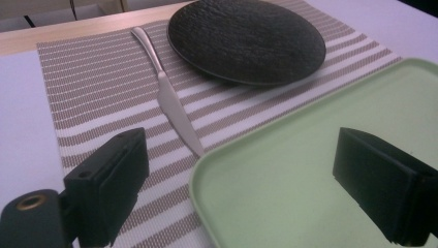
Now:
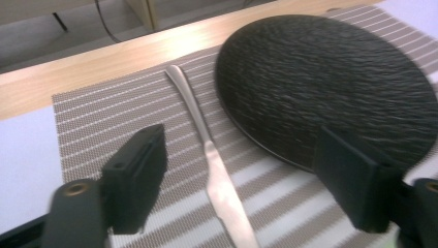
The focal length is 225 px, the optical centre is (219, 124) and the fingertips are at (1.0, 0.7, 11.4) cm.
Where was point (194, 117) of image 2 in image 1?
[151, 58]
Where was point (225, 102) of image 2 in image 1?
[174, 45]
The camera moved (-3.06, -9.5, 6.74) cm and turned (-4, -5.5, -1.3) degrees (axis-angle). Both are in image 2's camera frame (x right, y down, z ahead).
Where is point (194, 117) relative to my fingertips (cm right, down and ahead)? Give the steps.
Match in image 1: (151, 58)
Lens distortion: small
With the camera's turn undone = (151, 58) rotated by (4, 5.5, 1.3) degrees = (174, 41)
Disparity in y = 41 - 117 = -76 px
Pixels from centre = 41 - 124 = -83 px
Depth = (focal length · move down - pixels from centre · move ahead) / disparity = (225 · (-9.5) - (-83) · 6.74) / (-76) = (-2137.5 - (-559.42)) / (-76) = -1578.08 / (-76) = 20.8 cm
Right of the camera = (x - centre x) · depth / focal length = (194 - 219) · 20.8 / 225 = -2.3 cm
Down from the camera = (y - centre y) · depth / focal length = (117 - 124) · 20.8 / 225 = -0.6 cm
Offset = (right, down, depth) - fingertips = (-2.3, -0.6, 20.8) - (1.0, 0.7, 11.4) = (-3.3, -1.3, 9.4) cm
Between the fingers? no
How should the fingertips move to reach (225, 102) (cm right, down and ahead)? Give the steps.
Match in image 1: (174, 45)
Lens distortion: small
With the camera's turn undone = (174, 45) rotated by (4, 5.5, 1.3) degrees = (197, 27)
Disparity in y = 27 - 102 = -75 px
Pixels from centre = 27 - 124 = -97 px
Depth = (focal length · move down - pixels from centre · move ahead) / disparity = (225 · (-9.5) - (-97) · 6.74) / (-75) = (-2137.5 - (-653.78)) / (-75) = -1483.72 / (-75) = 19.8 cm
Right of the camera = (x - centre x) · depth / focal length = (225 - 219) · 19.8 / 225 = 0.5 cm
Down from the camera = (y - centre y) · depth / focal length = (102 - 124) · 19.8 / 225 = -1.9 cm
Offset = (right, down, depth) - fingertips = (0.5, -1.9, 19.8) - (1.0, 0.7, 11.4) = (-0.5, -2.6, 8.4) cm
Between the fingers? no
